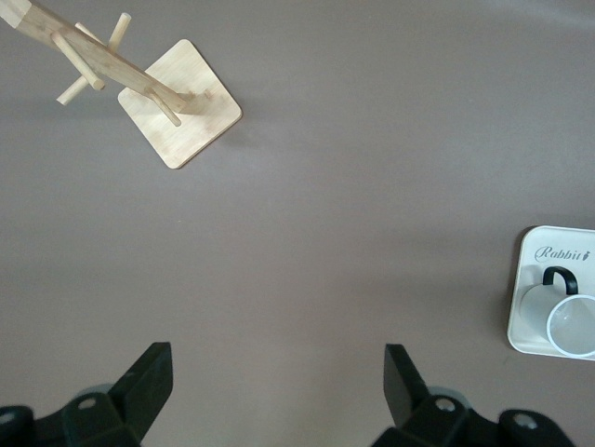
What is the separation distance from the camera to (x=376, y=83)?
59.5cm

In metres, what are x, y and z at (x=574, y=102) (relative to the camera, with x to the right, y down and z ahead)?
(0.443, -0.201, 0.578)

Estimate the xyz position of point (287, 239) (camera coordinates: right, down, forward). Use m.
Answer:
(-0.022, 0.021, 0.630)

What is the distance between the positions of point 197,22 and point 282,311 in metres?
0.516

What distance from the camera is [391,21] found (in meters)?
0.583

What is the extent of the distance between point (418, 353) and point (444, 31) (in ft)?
1.783

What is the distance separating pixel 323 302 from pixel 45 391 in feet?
1.865

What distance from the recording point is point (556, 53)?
1.875 feet

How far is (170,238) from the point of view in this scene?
0.644 metres

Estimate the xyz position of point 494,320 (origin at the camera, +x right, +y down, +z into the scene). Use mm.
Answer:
(336, 162, 621)

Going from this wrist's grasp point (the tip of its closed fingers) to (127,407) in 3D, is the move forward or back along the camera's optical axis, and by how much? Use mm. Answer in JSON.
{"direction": "back", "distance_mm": 51}

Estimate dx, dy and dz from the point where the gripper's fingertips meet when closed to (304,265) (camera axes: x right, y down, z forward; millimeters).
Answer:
(17, 5, 468)

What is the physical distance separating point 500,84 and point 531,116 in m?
0.073

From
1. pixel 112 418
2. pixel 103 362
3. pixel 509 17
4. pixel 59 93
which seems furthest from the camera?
pixel 103 362

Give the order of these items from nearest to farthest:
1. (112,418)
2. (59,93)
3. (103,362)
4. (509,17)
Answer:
1. (112,418)
2. (509,17)
3. (59,93)
4. (103,362)

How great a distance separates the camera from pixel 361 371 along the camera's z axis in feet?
2.115

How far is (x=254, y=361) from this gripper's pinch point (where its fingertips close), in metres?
0.530

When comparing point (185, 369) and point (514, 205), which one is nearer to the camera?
point (514, 205)

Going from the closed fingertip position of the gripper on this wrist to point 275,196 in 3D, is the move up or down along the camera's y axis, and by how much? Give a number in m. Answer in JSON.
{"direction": "up", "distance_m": 0.115}

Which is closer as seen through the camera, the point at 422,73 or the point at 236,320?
the point at 422,73

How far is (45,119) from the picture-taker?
0.637 metres

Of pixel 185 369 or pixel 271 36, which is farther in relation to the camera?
pixel 185 369

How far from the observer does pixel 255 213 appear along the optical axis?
629mm

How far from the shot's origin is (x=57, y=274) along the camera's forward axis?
66.4 cm

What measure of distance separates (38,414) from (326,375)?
1.859 feet

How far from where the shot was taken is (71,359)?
0.680 meters

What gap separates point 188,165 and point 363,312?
1.316 feet
